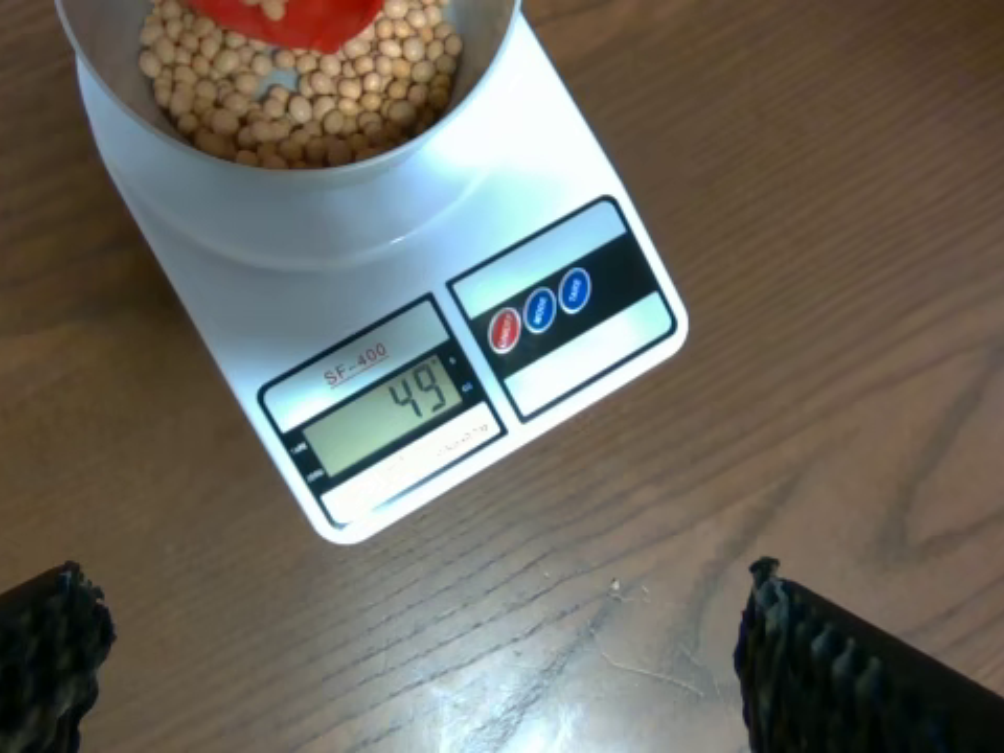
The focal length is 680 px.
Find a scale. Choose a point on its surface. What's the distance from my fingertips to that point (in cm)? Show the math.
Where the fingertips would meet: at (421, 618), depth ~ 9.5 cm
Scale: at (425, 321), depth ~ 23.0 cm
Forward = object depth - fingertip depth = 23.0 - 9.5 = 13.5 cm
Right of the fingertips ~ 0.0 cm
Down from the fingertips ~ -5.3 cm
Total distance = sqrt(forward**2 + right**2 + down**2) = sqrt(13.5**2 + 0.0**2 + (-5.3)**2) = 14.5 cm
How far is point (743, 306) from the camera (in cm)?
26.2
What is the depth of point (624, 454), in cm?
25.3
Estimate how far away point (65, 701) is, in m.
0.09
